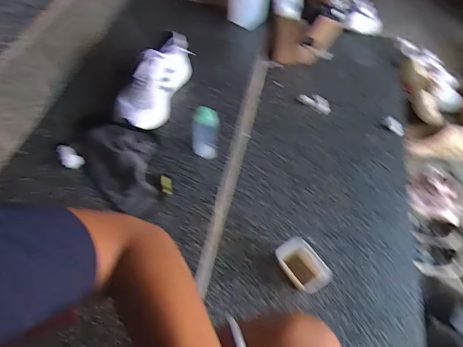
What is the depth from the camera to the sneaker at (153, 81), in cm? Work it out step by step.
Opposite edges: (182, 34), (132, 126)
Real span across the view ≈ 26.4 cm
Span in pixels = sqrt((182 - 132)^2 + (126 - 34)^2) = 105 px
Focal length ≈ 370 px
Depth = focal length * real span / span in pixels = 370 * 26.4 / 105 = 93.0 cm
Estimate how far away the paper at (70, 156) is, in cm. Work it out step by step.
Opposite edges: (57, 145), (79, 168)
Real span across the view ≈ 7.0 cm
Span in pixels = sqrt((79 - 57)^2 + (168 - 145)^2) = 32 px
Depth = focal length * real span / span in pixels = 370 * 7.0 / 32 = 80.9 cm
